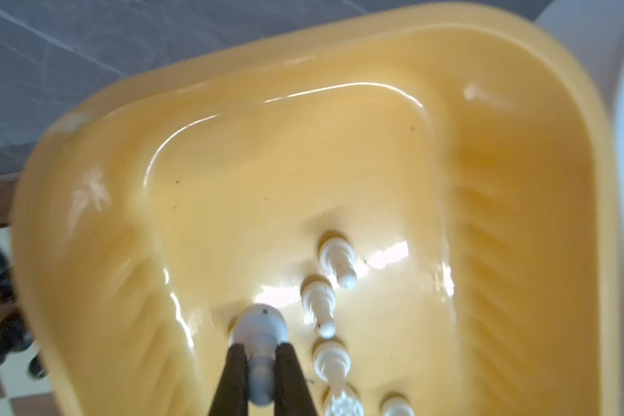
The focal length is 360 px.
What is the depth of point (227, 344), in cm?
17.4
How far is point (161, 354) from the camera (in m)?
0.160
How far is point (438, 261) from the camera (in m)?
0.166
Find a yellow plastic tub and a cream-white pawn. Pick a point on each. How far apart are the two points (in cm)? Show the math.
Yellow plastic tub: pixel (413, 131), depth ≈ 15.3 cm
Cream-white pawn: pixel (396, 410), depth ≈ 17.6 cm
Offset across the image ≈ 12.8 cm
Depth offset = 17.6 − 15.3 = 2.3 cm
Distance = √(offset across the image² + depth offset²) = √(12.8² + 2.3²) = 13.0 cm
